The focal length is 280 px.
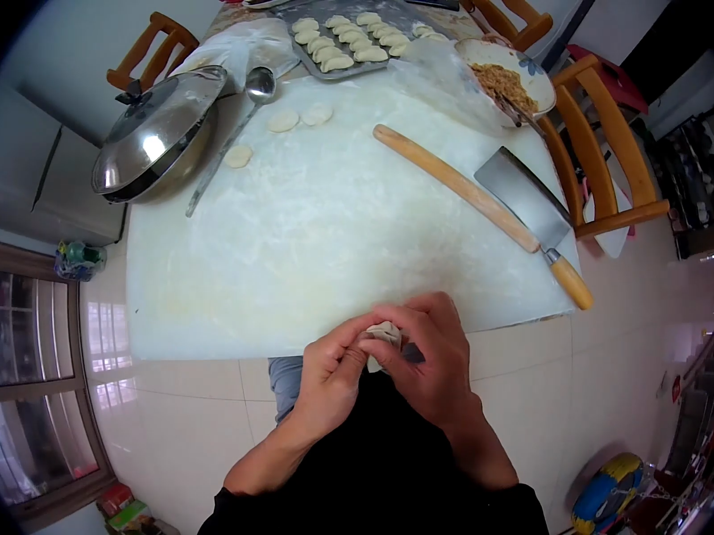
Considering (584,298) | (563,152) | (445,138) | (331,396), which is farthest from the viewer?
(563,152)

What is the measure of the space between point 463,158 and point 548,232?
0.557ft

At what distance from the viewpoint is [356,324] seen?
0.273 metres

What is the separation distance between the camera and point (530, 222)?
1.114ft

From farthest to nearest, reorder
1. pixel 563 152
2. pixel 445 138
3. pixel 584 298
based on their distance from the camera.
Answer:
pixel 563 152
pixel 445 138
pixel 584 298

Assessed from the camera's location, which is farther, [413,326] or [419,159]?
[419,159]

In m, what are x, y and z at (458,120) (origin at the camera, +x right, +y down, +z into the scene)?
(0.163, -0.242, 0.380)

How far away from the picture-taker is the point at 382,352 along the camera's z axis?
0.818 ft

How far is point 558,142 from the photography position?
51.2 centimetres

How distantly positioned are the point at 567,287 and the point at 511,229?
0.124 metres

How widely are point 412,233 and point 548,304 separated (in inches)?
9.00

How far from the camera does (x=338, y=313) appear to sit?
0.344 m

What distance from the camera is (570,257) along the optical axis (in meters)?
0.327

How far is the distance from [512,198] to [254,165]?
1.285 feet

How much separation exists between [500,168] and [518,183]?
3.6 centimetres

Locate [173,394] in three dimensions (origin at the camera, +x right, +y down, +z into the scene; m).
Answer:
(-1.004, 0.673, 1.122)

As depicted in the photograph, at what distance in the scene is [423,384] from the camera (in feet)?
0.765

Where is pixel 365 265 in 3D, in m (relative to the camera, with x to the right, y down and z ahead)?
(0.011, -0.003, 0.350)

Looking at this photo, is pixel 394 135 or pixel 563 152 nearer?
pixel 394 135

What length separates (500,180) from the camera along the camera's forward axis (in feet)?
1.170

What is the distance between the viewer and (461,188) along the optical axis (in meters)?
0.341

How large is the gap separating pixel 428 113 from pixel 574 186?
43.3 cm
